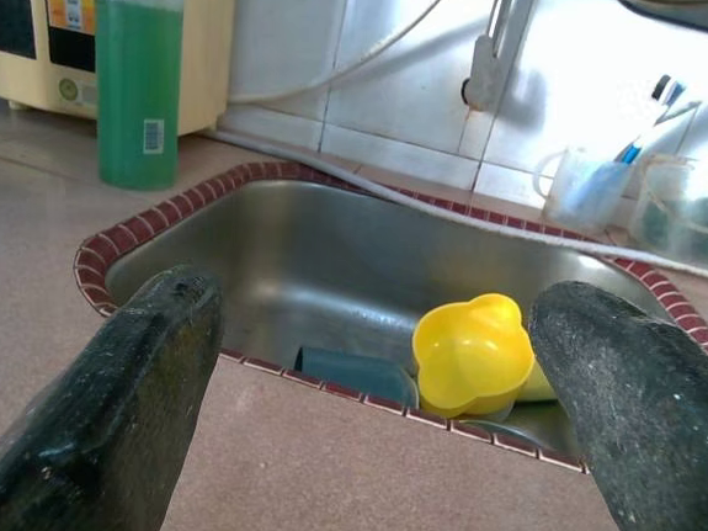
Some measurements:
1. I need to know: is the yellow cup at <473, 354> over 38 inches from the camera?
no
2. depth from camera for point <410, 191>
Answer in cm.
53.0 centimetres
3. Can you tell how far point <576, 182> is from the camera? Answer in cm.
50.1 centimetres
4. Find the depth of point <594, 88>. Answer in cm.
52.0 centimetres
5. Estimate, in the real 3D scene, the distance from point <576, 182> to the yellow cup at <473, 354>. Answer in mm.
207 millimetres
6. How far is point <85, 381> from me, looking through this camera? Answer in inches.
2.4 inches
